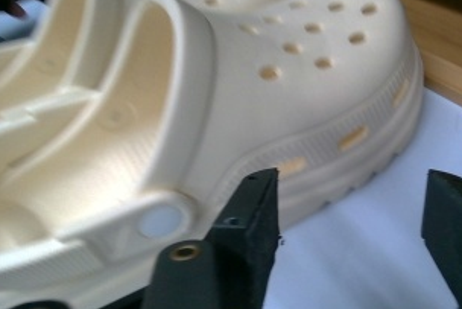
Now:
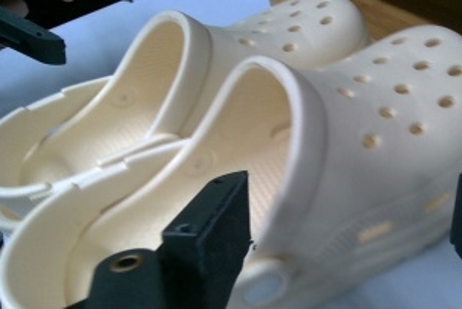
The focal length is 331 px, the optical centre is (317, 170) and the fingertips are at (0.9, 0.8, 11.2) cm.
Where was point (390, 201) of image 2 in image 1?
[295, 134]
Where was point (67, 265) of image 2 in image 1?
out of view
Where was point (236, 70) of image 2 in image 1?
[136, 11]
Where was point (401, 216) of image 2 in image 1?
[313, 153]
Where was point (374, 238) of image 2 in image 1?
[286, 176]
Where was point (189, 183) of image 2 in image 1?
[108, 137]
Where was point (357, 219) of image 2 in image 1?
[261, 153]
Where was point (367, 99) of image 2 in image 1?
[271, 36]
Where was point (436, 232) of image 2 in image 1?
[359, 173]
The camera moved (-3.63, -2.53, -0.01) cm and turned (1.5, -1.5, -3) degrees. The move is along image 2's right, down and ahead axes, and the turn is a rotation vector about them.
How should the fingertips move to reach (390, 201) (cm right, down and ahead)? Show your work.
In image 1: (295, 134)
Lens distortion: small
With the camera's turn undone = (295, 134) rotated by (-1.5, 1.5, 3) degrees = (305, 142)
Disparity in x = 305 - 390 = -85 px
Pixels from centre = 305 - 317 = -12 px
Depth = (focal length * move right - pixels from centre * move ahead) / disparity = (331 * (-3.63) - (-12) * (-0.01)) / (-85) = (-1201.53 - 0.12) / (-85) = -1201.65 / (-85) = 14.1 cm
Right of the camera = (x - centre x) * depth / focal length = (390 - 317) * 14.1 / 331 = 3.1 cm
Down from the camera = (y - centre y) * depth / focal length = (201 - 170) * 14.1 / 331 = 1.3 cm
Offset = (right, down, depth) - fingertips = (3.1, 1.3, 14.1) - (0.9, 0.8, 11.2) = (2.2, 0.5, 2.9) cm
Would closing now pinch that exact spot? no
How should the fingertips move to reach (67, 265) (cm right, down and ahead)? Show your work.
In image 1: out of view, so can't triangulate
Depth by eye: about 15.6 cm
Right of the camera: about -11.9 cm
Down from the camera: about 4.6 cm
Offset = (right, down, depth) - fingertips = (-11.9, 4.6, 15.6) - (0.9, 0.8, 11.2) = (-12.8, 3.8, 4.4) cm
Would closing now pinch that exact spot? no
